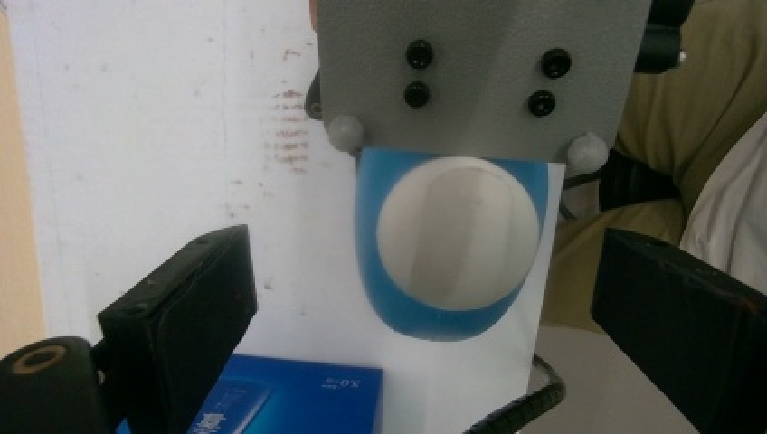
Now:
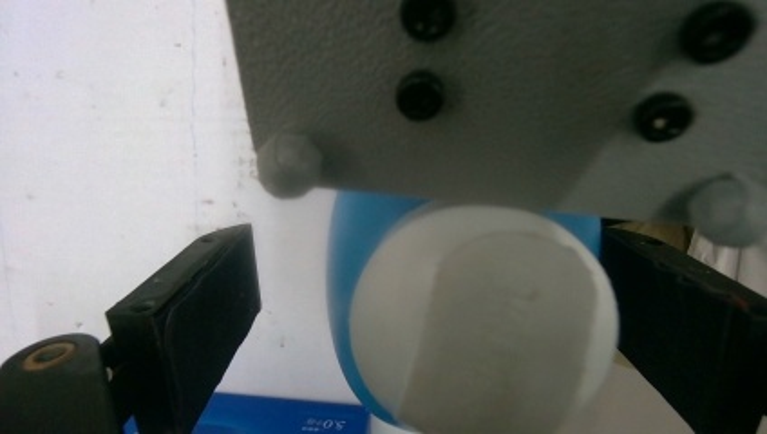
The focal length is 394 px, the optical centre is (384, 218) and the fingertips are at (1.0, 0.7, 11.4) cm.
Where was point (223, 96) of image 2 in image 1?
[250, 86]
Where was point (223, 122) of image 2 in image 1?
[250, 109]
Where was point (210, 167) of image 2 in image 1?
[239, 150]
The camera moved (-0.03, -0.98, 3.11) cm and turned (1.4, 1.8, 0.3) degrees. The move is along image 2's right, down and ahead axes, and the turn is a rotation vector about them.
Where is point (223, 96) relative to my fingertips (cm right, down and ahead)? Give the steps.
In image 1: (250, 86)
Lens distortion: small, but the parallax is too slight for a reliable depth
Depth ≈ 31.1 cm
Right of the camera = (x − centre x) × depth ÷ focal length = (223 − 384) × 31.1 ÷ 394 = -12.7 cm
Down from the camera = (y − centre y) × depth ÷ focal length = (96 − 218) × 31.1 ÷ 394 = -9.6 cm
From the fingertips = (right, down, depth) − fingertips = (-12.7, -9.6, 31.1) − (1.0, 0.7, 11.4) = (-13.7, -10.3, 19.7) cm
Between the fingers? no
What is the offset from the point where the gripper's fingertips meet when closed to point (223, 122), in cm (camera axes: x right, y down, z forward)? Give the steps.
In image 1: (250, 109)
Lens distortion: small, but the parallax is too slight for a reliable depth
Depth ≈ 31.4 cm
Right of the camera = (x − centre x) × depth ÷ focal length = (223 − 384) × 31.4 ÷ 394 = -12.8 cm
Down from the camera = (y − centre y) × depth ÷ focal length = (122 − 218) × 31.4 ÷ 394 = -7.7 cm
From the fingertips = (right, down, depth) − fingertips = (-12.8, -7.7, 31.4) − (1.0, 0.7, 11.4) = (-13.8, -8.4, 20.0) cm
Between the fingers? no
